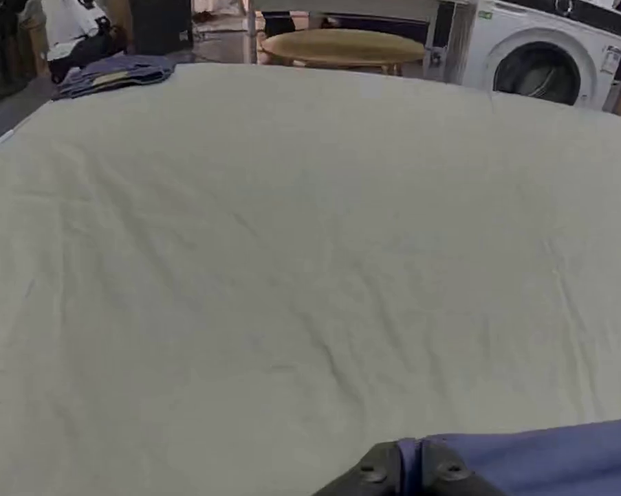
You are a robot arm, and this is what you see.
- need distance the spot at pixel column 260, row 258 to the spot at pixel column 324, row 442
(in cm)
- 18.8cm
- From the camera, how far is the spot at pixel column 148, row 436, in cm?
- 25.0cm
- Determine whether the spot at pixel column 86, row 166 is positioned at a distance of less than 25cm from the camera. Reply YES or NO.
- NO
